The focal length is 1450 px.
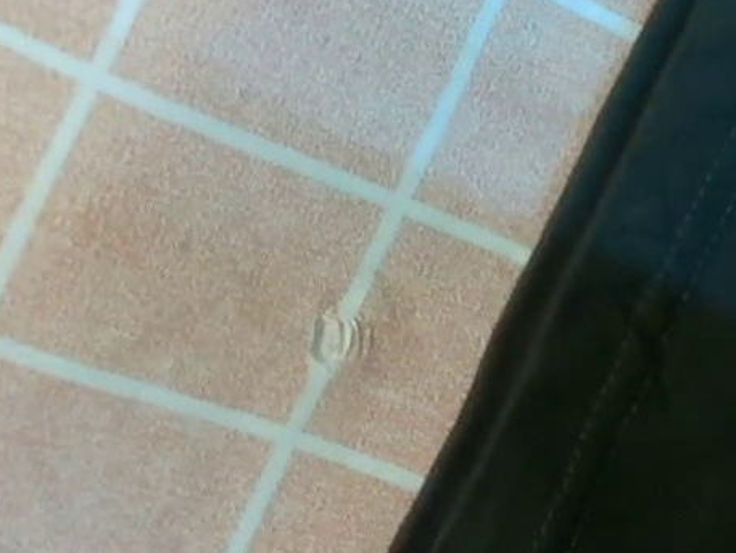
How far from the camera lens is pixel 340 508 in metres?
0.231

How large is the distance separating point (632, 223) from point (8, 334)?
0.092m

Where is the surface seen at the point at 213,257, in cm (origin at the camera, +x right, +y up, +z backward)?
(-2.2, 0.3, -22.1)

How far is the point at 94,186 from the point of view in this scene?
0.217 metres

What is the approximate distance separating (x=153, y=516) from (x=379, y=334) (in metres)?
0.042

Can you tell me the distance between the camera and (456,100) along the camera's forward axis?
0.722ft

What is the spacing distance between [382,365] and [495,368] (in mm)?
17

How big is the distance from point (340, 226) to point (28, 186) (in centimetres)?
4.4

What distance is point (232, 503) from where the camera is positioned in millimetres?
229

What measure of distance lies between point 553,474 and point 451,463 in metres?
0.016

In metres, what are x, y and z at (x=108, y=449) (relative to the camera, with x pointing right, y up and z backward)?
(-0.037, -0.025, -0.225)

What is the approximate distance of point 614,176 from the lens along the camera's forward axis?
22.3cm

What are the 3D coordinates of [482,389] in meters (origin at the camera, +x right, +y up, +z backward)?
(0.018, -0.018, -0.228)

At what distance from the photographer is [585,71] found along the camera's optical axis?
22.1 cm

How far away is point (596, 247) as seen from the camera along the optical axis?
0.738 feet

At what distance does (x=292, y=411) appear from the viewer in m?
0.227

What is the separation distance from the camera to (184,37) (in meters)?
0.214

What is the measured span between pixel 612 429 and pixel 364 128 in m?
0.062
